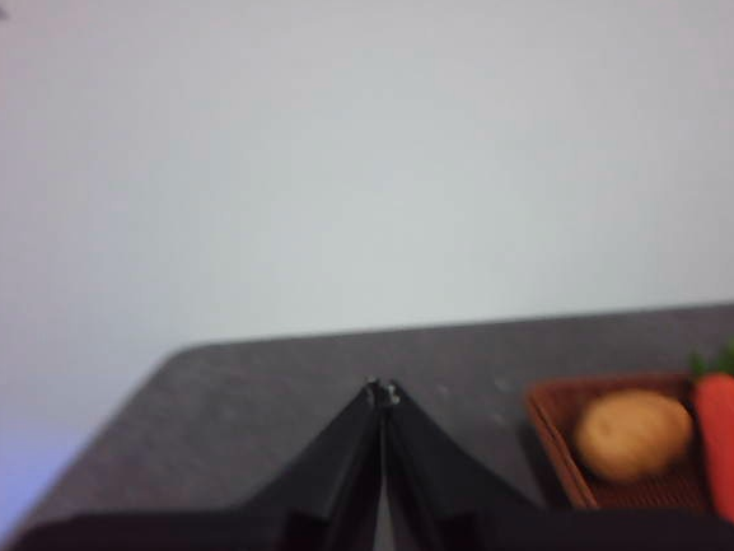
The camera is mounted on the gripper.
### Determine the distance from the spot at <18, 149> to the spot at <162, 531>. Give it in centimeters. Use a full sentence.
The spot at <18, 149> and the spot at <162, 531> sit about 83.5cm from each other.

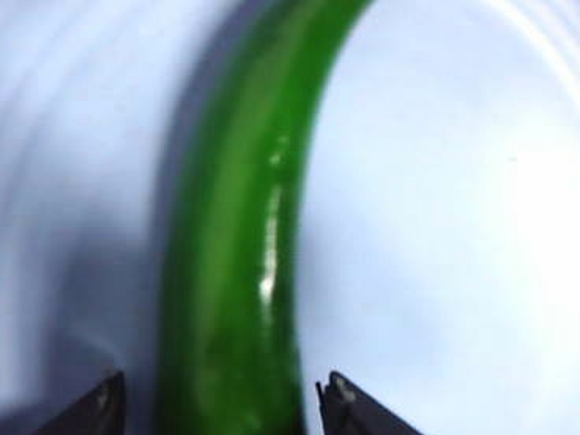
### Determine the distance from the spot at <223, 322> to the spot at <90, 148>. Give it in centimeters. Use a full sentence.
The spot at <223, 322> and the spot at <90, 148> sit about 4.9cm from each other.

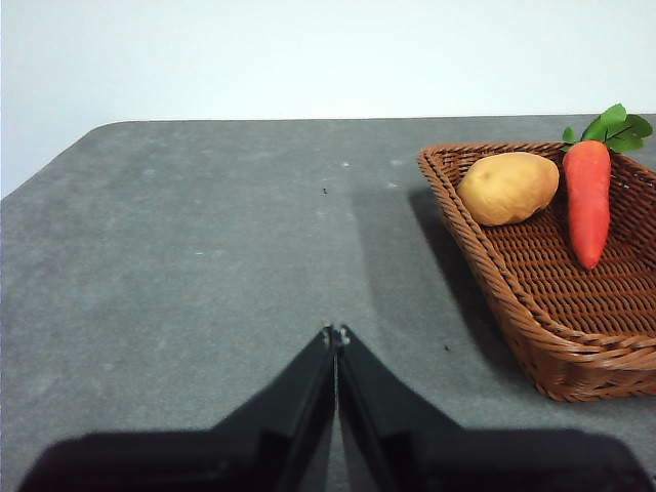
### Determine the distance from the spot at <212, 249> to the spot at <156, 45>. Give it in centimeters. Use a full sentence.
The spot at <212, 249> and the spot at <156, 45> sit about 42.2cm from each other.

